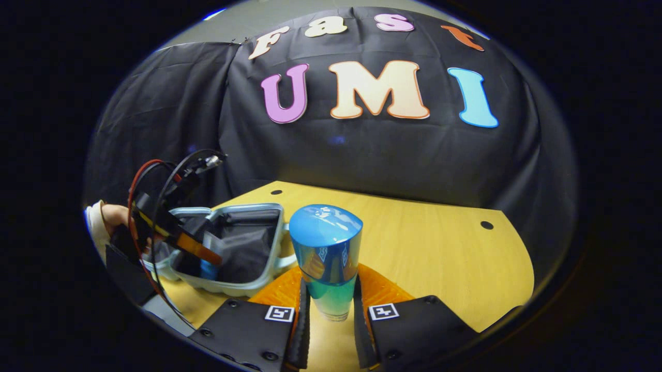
- Is pixel (263, 130) nearer to the point the photo was taken from than pixel (431, 184)?
(1) No
(2) Yes
- 1
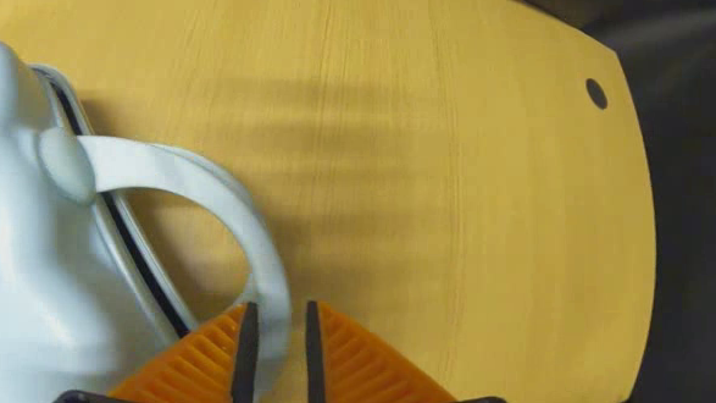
- Is pixel (46, 36) nearer to the point the photo was taken from than pixel (377, 34)?
(1) Yes
(2) No
- 1
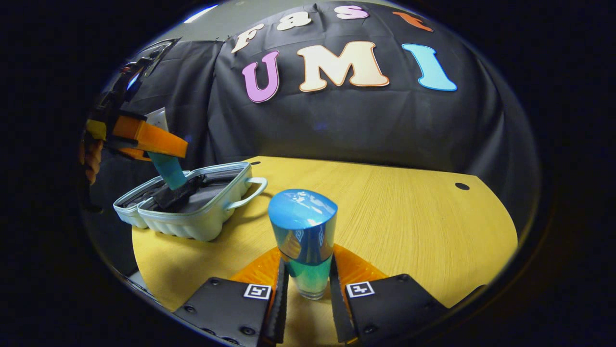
- Is pixel (262, 177) nearer to the point the photo was taken from than pixel (193, 122)?
(1) Yes
(2) No
- 1
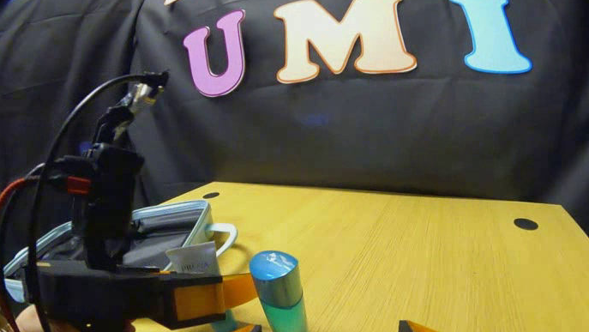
- Is pixel (177, 135) nearer to the point the photo was taken from than pixel (402, 153)?
(1) No
(2) Yes
- 1
